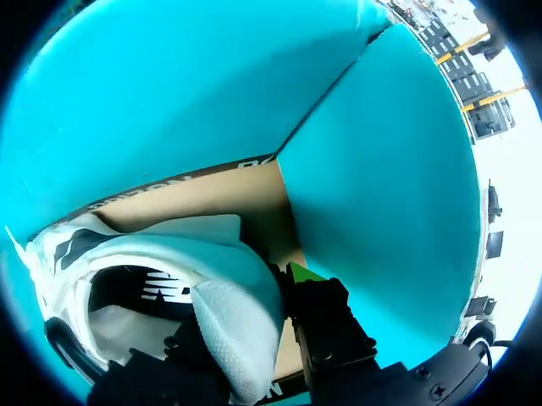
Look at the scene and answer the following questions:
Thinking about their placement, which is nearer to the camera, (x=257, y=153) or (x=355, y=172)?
(x=355, y=172)

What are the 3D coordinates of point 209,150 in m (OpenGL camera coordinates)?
(-0.039, 0.030, -0.103)

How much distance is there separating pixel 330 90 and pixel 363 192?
5.0 centimetres

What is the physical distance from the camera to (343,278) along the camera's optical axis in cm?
10.4

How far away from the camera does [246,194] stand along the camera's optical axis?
0.520 feet

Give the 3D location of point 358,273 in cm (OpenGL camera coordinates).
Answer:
(4.9, -4.2, -8.7)

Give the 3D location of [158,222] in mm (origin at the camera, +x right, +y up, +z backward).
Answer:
(-102, -20, -137)

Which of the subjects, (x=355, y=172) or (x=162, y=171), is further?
(x=162, y=171)

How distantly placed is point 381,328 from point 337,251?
2.34 inches

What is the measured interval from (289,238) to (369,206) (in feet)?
0.343

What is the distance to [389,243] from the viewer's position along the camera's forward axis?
6.2 centimetres

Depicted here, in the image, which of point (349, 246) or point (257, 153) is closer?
point (349, 246)

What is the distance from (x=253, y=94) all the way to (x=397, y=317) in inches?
4.82

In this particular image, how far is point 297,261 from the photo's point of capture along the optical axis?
0.547 ft

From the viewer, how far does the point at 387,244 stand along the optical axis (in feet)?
0.208

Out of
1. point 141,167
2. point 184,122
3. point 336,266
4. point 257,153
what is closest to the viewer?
point 184,122

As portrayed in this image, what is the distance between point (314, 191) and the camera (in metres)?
0.116

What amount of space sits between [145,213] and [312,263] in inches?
6.21

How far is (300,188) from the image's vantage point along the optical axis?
0.442ft

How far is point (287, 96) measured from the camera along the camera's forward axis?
0.071 metres

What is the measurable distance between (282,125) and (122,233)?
17.1 centimetres

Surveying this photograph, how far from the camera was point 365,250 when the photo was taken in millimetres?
79

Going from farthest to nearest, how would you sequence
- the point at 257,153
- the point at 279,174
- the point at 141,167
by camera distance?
the point at 279,174
the point at 257,153
the point at 141,167
